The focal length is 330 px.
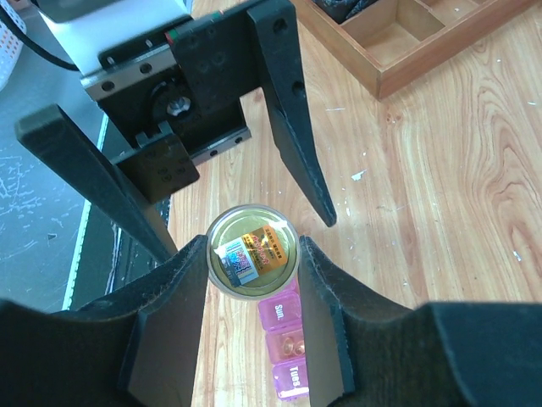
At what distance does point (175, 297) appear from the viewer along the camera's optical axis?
0.091m

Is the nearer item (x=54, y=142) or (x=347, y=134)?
(x=54, y=142)

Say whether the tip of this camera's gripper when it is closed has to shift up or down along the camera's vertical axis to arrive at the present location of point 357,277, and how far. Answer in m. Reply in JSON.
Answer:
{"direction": "down", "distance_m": 0.054}

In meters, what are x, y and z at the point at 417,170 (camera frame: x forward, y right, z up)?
(0.341, 0.155, 0.033)

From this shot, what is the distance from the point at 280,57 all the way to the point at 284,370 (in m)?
0.246

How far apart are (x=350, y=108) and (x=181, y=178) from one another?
252 mm

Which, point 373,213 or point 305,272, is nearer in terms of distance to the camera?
point 305,272

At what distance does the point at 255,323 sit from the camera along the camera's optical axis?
32.5 centimetres

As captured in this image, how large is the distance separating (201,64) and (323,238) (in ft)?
0.732

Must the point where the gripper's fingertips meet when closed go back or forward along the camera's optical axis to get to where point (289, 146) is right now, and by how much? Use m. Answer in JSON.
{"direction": "forward", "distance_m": 0.047}

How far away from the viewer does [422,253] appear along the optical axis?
309 millimetres

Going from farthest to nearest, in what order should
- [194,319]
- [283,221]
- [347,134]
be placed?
[347,134] → [283,221] → [194,319]

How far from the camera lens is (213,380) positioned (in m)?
0.314

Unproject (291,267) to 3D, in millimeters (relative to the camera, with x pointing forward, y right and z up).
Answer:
(137, 10, -27)

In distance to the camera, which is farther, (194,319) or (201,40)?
(201,40)

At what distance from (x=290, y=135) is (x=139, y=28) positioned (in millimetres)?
91

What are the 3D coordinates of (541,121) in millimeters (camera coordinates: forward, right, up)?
(327, 274, 80)

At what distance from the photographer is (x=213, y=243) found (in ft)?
0.451

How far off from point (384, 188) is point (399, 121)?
3.31 inches

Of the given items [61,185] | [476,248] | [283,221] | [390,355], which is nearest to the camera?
[390,355]

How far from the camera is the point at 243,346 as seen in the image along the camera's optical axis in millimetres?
319

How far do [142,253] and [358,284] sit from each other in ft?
1.132

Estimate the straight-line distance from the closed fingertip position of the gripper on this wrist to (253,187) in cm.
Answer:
23.7

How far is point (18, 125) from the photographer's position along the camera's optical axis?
0.139 meters

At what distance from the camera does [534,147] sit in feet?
1.046

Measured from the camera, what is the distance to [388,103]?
0.380m

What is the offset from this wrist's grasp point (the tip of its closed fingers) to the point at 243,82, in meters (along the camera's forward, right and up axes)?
(0.036, -0.008, 0.086)
